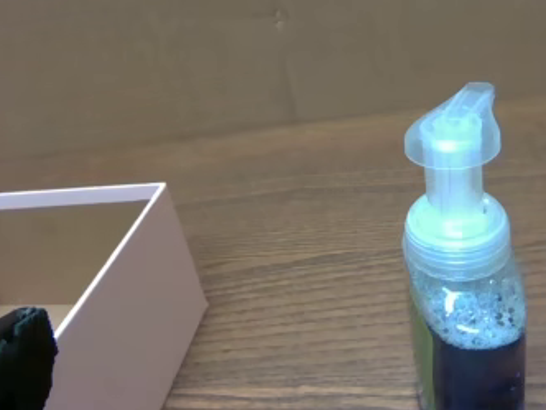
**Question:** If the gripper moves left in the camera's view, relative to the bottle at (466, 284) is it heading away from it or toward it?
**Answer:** away from it

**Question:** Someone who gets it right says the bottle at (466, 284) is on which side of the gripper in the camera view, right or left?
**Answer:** right

